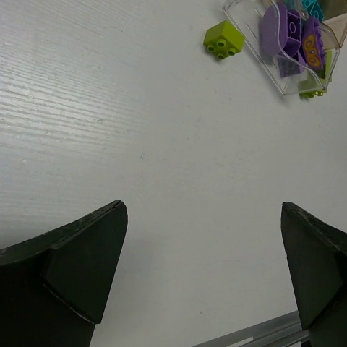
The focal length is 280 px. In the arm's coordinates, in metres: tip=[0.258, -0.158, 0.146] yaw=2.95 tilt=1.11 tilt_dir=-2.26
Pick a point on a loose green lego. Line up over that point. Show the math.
Loose green lego: pixel (223, 38)
Spot straight below the gripper: (101, 197)
Gap right in the image ≈ 0.112 m
Gap up in the image ≈ 0.166 m
Image right, in the arm's axes = (cos(yaw), sin(yaw)) = (cos(2.95), sin(2.95)) = (-0.982, 0.190)
Image up, in the arm's axes = (-sin(yaw), cos(yaw)) = (-0.190, -0.982)
Move = gap right × image right + gap up × image up = 0.112 × (-0.982, 0.190) + 0.166 × (-0.190, -0.982) = (-0.142, -0.142) m
New position = tip + move = (0.258, -0.158) + (-0.142, -0.142) = (0.116, -0.300) m
Length of the move = √((-0.142)² + (-0.142)²) = 0.201 m
Lined up before moving (within 0.02 m)? 0.201 ≥ 0.02, so no
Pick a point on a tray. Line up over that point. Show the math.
Tray: pixel (276, 76)
Spot straight below the gripper: (101, 197)
Gap right in the image ≈ 0.245 m
Gap up in the image ≈ 0.167 m
Image right, in the arm's axes = (cos(yaw), sin(yaw)) = (cos(2.95), sin(2.95)) = (-0.982, 0.190)
Image up, in the arm's axes = (-sin(yaw), cos(yaw)) = (-0.190, -0.982)
Move = gap right × image right + gap up × image up = 0.245 × (-0.982, 0.190) + 0.167 × (-0.190, -0.982) = (-0.272, -0.117) m
New position = tip + move = (0.258, -0.158) + (-0.272, -0.117) = (-0.014, -0.275) m
Length of the move = √((-0.272)² + (-0.117)²) = 0.296 m
Lined up before moving (within 0.02 m)? 0.296 ≥ 0.02, so no
